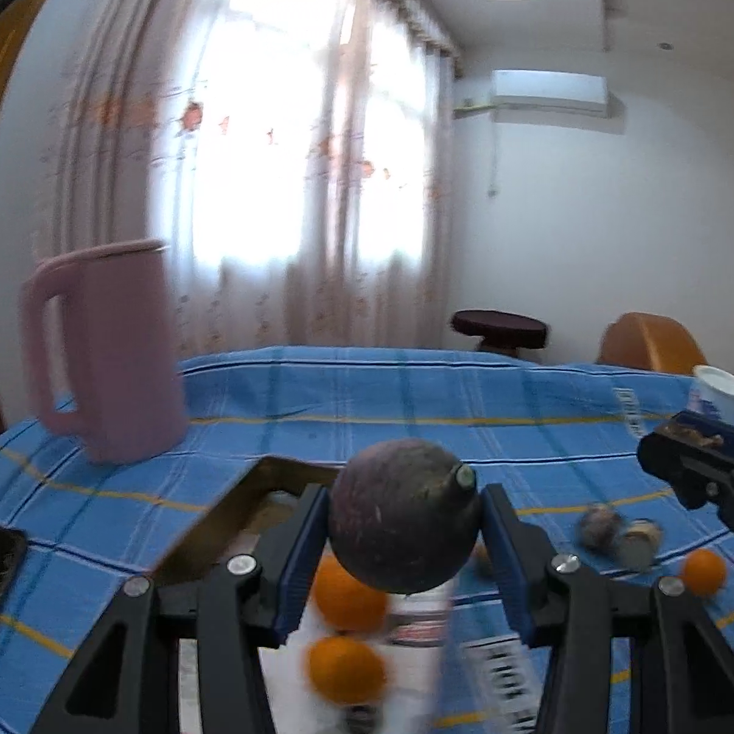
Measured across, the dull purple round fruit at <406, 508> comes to 4.6 centimeters.
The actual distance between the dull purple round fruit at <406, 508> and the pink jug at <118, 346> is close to 32.3 centimeters.
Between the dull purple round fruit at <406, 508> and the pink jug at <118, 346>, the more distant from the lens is the pink jug.
